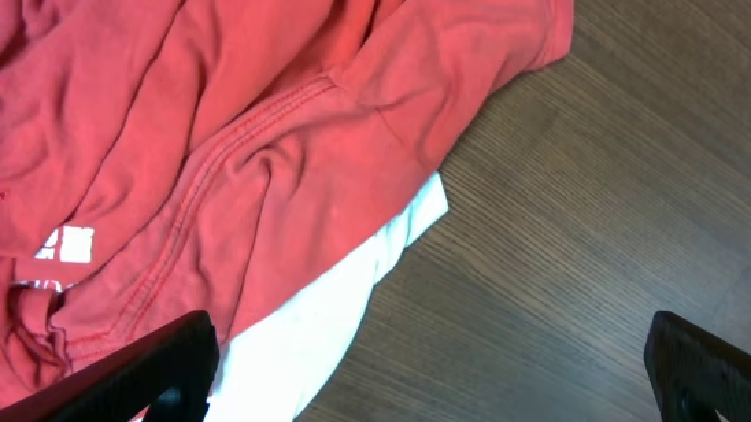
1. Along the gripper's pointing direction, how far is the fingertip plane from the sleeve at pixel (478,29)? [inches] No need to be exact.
6 in
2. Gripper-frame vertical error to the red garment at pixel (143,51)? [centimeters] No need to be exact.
4 cm up
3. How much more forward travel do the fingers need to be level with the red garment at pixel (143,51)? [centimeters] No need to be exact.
10 cm
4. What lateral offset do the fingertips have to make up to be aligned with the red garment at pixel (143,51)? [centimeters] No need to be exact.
11 cm to the left
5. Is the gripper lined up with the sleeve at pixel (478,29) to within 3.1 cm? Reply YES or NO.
NO
